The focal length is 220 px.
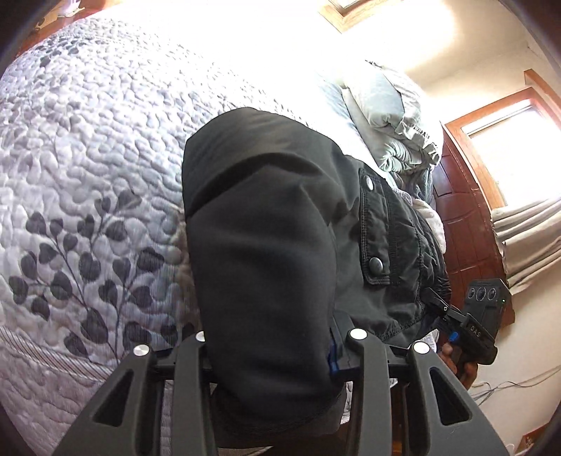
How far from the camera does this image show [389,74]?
33.59 inches

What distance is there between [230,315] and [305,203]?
0.058 m

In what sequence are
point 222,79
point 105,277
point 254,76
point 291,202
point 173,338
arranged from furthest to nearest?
point 254,76 > point 222,79 > point 173,338 > point 105,277 > point 291,202

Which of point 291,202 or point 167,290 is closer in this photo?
point 291,202

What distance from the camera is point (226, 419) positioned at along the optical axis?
0.213ft

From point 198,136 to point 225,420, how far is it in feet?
0.538

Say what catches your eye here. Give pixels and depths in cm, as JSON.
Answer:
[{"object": "rumpled blanket", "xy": [396, 116], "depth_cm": 76.7}, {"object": "wooden headboard", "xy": [463, 218], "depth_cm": 101.1}]

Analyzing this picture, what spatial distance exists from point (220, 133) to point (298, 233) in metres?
0.085

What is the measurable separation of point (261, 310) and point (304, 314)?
0.053ft

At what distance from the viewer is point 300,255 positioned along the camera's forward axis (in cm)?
8.7

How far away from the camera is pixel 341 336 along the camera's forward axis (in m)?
0.084

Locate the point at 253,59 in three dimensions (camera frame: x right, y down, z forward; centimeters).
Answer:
(-8.8, -59.2, 52.4)

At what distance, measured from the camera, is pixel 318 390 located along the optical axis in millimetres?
70

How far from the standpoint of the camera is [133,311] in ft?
0.460

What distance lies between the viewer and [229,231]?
8.7 cm

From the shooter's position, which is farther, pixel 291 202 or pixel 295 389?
pixel 291 202

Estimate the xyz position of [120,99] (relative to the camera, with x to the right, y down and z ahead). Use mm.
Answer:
(-209, -181, 176)

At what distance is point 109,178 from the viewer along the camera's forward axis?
15.4 cm
